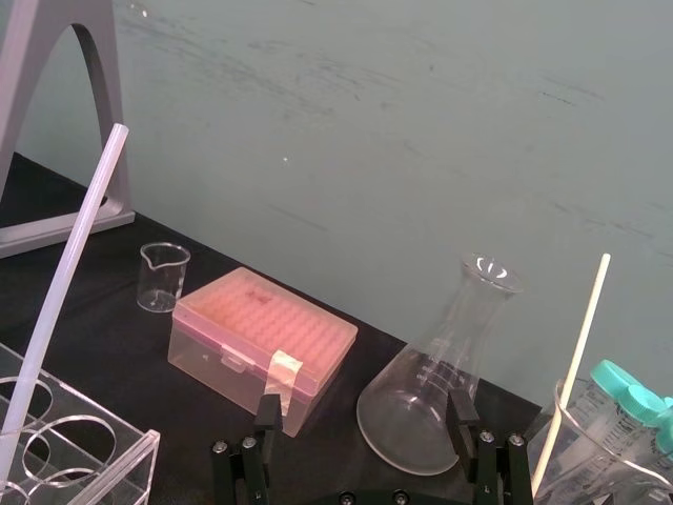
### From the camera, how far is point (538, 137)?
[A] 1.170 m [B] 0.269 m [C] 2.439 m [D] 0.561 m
[D] 0.561 m

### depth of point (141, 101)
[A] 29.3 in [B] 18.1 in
[A] 29.3 in

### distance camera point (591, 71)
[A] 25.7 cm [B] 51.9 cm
[B] 51.9 cm

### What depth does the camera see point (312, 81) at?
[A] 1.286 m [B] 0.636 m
[B] 0.636 m

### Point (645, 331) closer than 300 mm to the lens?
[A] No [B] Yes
[A] No

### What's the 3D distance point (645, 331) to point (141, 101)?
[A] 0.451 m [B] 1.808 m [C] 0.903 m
[C] 0.903 m

